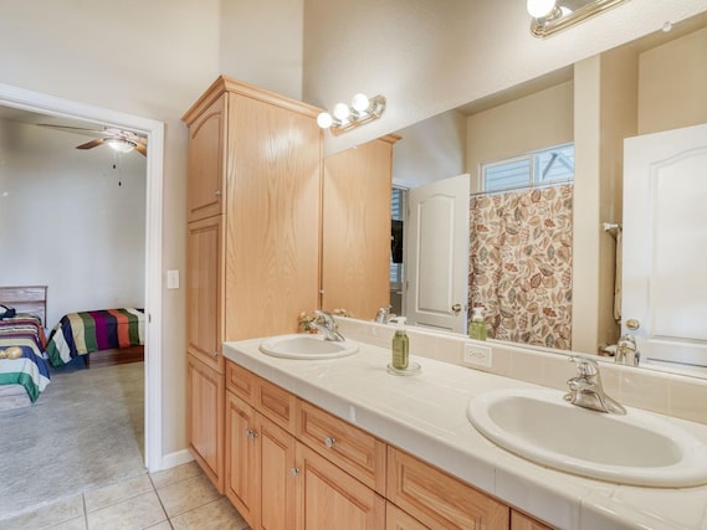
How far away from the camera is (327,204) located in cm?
220

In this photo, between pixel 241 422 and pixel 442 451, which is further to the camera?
pixel 241 422

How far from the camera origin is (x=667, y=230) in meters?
1.00

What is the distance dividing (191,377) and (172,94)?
1738 millimetres

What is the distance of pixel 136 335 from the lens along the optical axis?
4.69m

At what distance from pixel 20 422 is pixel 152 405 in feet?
5.55

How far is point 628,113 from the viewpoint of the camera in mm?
1066

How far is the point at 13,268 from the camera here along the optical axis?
15.7ft

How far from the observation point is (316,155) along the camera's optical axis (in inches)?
86.2

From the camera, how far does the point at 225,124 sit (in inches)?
72.6

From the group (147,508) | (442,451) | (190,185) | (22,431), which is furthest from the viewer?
(22,431)

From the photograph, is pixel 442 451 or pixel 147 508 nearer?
pixel 442 451

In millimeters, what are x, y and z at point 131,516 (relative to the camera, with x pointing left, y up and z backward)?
(1095, -1246, -1853)

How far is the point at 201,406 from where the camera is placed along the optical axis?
211 centimetres

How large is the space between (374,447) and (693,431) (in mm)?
792

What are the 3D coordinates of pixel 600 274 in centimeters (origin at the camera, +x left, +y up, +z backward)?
(-78, -3, -113)

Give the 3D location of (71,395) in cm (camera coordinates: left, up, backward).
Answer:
(272, -126, -365)

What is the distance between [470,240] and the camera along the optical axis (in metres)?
1.51

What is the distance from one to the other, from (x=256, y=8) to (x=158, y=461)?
2937 millimetres

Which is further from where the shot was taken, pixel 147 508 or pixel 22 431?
pixel 22 431

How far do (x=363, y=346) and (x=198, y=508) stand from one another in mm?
1199

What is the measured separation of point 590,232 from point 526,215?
0.76ft

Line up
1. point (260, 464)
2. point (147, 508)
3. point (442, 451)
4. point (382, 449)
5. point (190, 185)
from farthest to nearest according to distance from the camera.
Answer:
point (190, 185)
point (147, 508)
point (260, 464)
point (382, 449)
point (442, 451)
